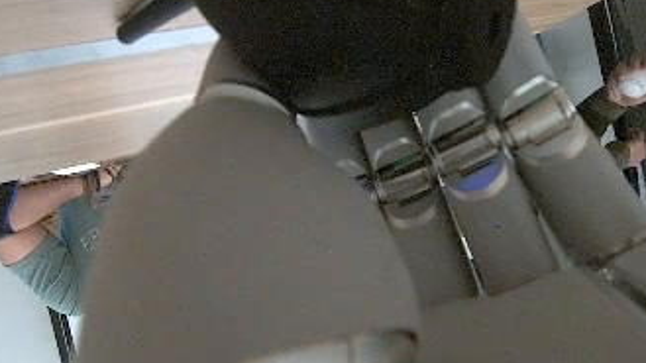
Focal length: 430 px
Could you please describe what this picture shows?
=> A close-up of a grey robotic hand with shiny metal joints and a black object beside it, with a light wood surface and parts of people visible in the background.
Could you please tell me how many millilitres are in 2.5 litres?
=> 2,500 millilitres
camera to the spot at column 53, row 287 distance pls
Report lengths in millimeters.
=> Estimated at 1165 mm.
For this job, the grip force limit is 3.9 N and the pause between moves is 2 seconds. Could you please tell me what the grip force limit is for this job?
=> 3.9 N
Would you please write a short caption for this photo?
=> Grey robotic fingers seen up close near a wooden surface.
